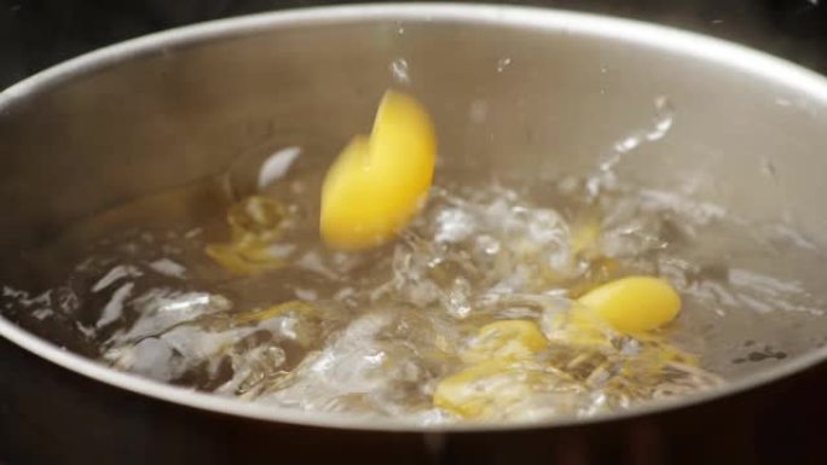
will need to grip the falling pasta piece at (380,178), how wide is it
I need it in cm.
Close to 2.0 cm.
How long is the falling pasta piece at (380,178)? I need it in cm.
Around 3.6 cm, longest side.
